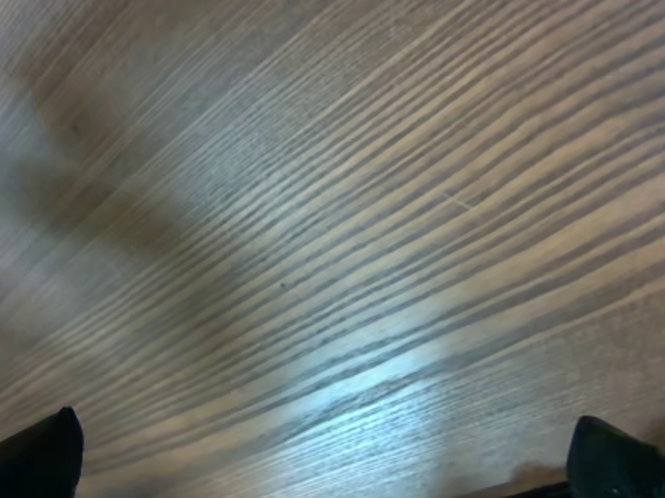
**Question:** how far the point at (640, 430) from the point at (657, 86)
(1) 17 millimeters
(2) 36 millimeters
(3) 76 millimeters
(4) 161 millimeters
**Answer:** (4)

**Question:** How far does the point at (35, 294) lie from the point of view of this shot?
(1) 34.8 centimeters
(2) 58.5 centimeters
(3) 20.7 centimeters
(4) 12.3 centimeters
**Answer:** (1)

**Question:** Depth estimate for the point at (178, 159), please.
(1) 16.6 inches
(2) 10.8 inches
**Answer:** (2)

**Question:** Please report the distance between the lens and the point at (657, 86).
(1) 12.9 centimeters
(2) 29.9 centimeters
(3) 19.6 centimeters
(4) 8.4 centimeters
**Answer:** (3)

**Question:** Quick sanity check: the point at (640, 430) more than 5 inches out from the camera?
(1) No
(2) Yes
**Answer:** (2)

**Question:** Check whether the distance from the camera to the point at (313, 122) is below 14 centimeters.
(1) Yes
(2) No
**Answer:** (2)

